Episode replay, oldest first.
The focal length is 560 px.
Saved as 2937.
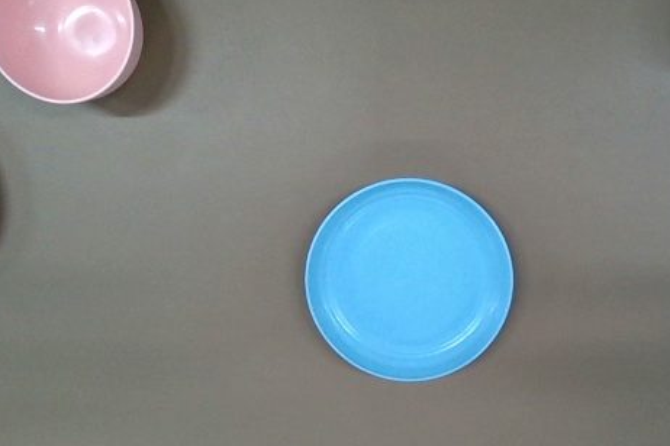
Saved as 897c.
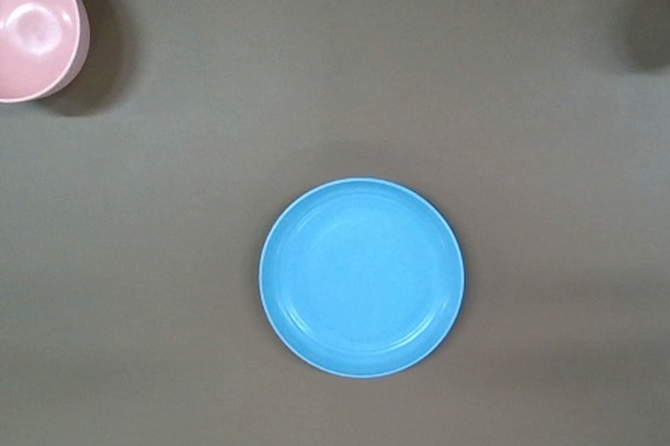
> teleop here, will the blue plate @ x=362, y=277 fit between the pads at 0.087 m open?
nope
